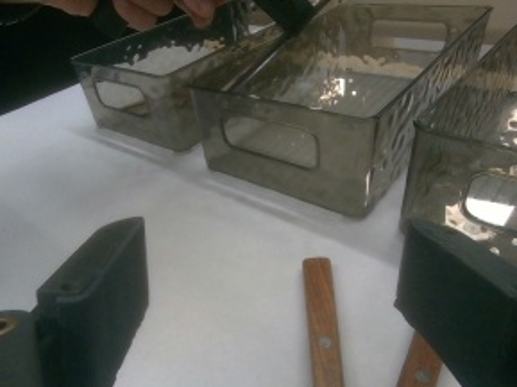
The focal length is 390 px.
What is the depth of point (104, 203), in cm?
32.8
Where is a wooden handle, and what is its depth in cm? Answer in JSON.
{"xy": [317, 273], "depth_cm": 22.4}
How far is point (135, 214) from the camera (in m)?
0.310
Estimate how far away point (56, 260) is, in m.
0.279
